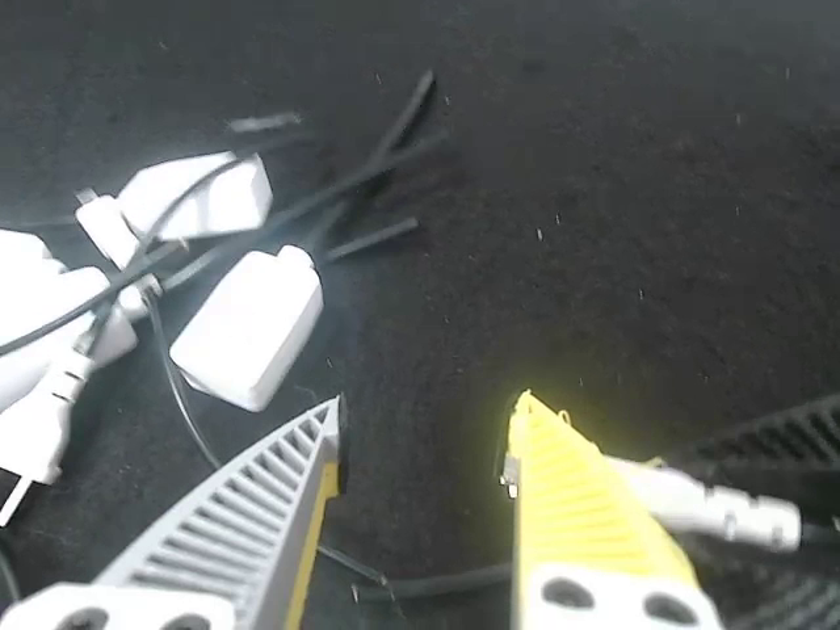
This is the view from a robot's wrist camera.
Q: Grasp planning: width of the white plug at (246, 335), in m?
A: 0.033
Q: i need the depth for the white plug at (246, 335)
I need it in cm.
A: 18.5
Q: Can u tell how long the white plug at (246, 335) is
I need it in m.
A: 0.058
